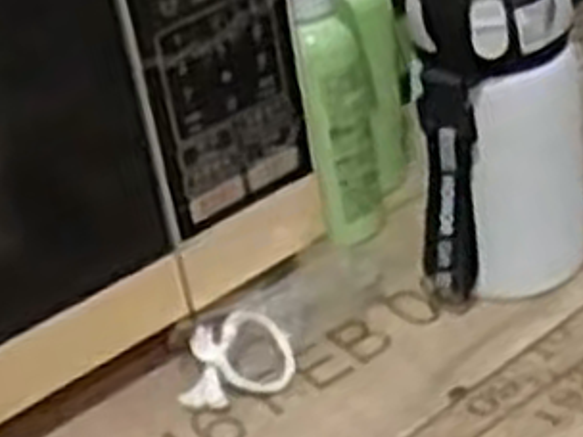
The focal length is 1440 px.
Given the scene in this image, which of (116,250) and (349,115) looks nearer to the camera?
(349,115)

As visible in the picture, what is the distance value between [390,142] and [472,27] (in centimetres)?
14.9

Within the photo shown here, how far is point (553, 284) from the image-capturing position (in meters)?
0.653

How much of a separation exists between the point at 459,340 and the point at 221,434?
11.3 cm

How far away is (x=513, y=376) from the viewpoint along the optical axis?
61.0cm

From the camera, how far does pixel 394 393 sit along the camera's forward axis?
61.1cm

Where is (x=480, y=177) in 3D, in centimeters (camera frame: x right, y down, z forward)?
(8.2, -1.8, 62.3)

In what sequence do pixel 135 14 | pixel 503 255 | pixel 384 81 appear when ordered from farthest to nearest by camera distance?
pixel 384 81 > pixel 503 255 > pixel 135 14

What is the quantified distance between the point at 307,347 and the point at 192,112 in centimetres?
12.4

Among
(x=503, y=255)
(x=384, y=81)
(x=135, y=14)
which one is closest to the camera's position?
(x=135, y=14)

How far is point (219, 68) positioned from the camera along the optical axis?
59.5 cm

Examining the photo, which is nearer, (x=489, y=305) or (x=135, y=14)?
(x=135, y=14)

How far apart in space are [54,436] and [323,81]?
0.197 metres

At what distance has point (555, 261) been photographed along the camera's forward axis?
65.1cm

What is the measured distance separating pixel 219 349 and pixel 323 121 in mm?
119

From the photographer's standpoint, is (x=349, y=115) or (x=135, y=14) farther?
(x=349, y=115)

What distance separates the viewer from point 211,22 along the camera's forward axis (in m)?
0.586

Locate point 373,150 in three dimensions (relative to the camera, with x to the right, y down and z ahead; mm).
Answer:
(40, -34, 711)

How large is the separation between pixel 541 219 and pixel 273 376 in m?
0.138

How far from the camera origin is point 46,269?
740 mm

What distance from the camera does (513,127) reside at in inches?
24.26

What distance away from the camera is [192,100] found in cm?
59.2

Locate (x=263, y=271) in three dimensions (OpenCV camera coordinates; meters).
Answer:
(-0.013, 0.024, 0.657)
